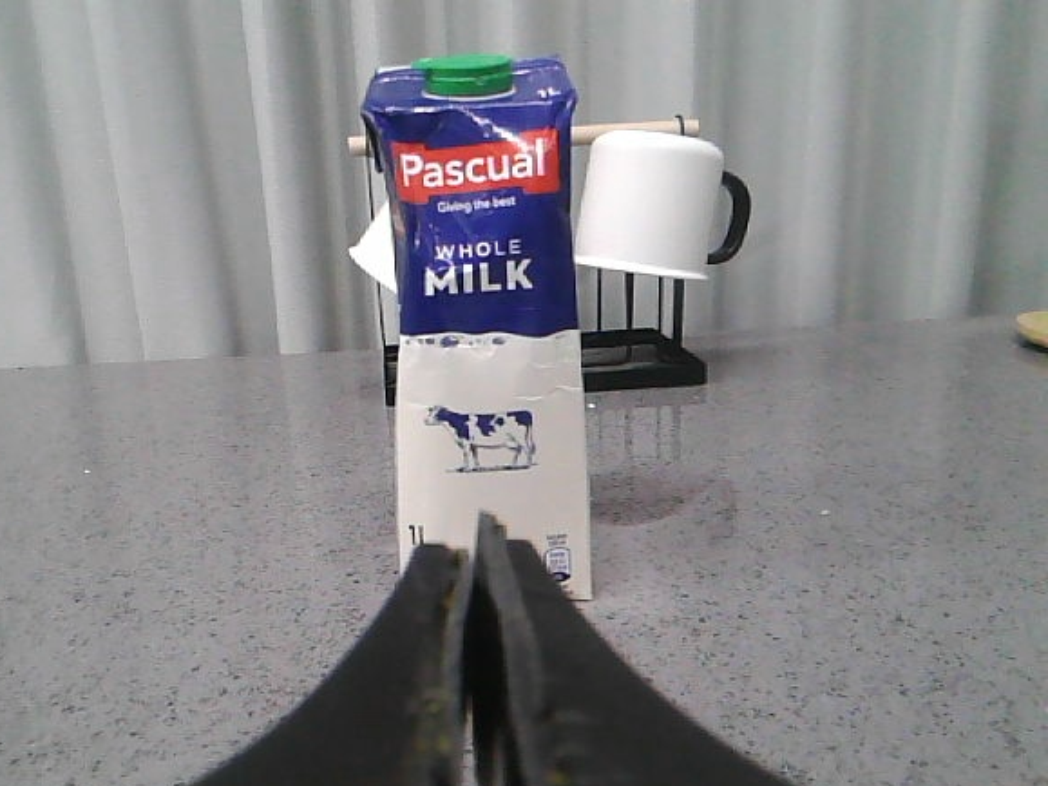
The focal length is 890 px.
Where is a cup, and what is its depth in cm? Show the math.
Position in the image: (652, 182)
Endpoints: (655, 274), (675, 135)
Apparent size = √((675 - 655)² + (274 - 135)²) = 140 px
Real size ≈ 8.6 cm
Depth = focal length · real size / apparent size = 890 · 8.6 / 140 = 54.7 cm
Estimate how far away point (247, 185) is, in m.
0.76
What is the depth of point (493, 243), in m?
0.30
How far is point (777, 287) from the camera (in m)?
0.80
